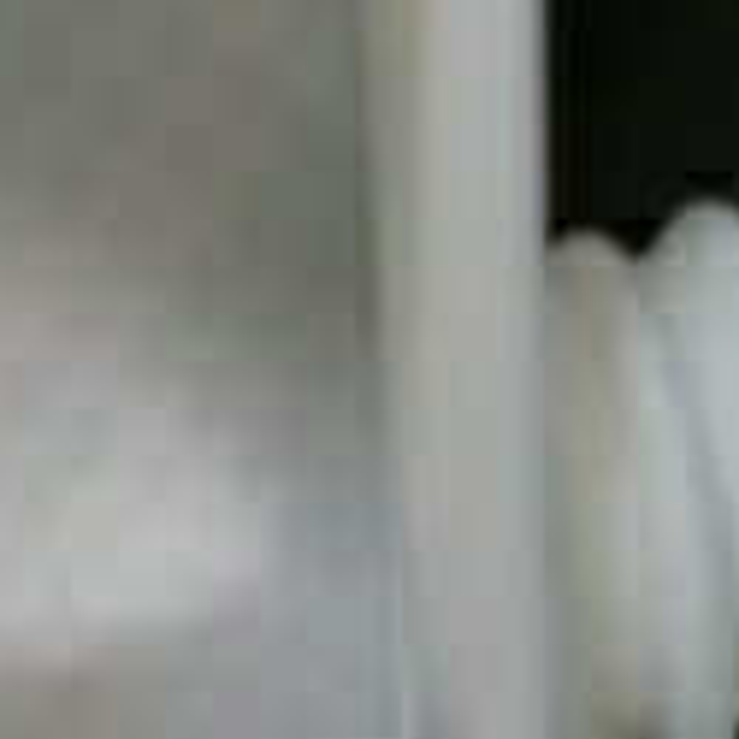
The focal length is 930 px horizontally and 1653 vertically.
The range from the camera to pixel (588, 133) is 9.5 cm.
The estimated distance from pixel (647, 38) to pixel (635, 150) is 0.7 cm.
Pixel (647, 38) has a depth from the camera of 9.3 cm.
Measured point to point, pixel (629, 73) and pixel (641, 203) are 0.8 cm apart.
Relative to the camera, pixel (629, 73) sits at a depth of 9.4 cm.
Pixel (641, 203) appears at a camera distance of 9.7 cm.
Pixel (635, 150) appears at a camera distance of 9.6 cm.
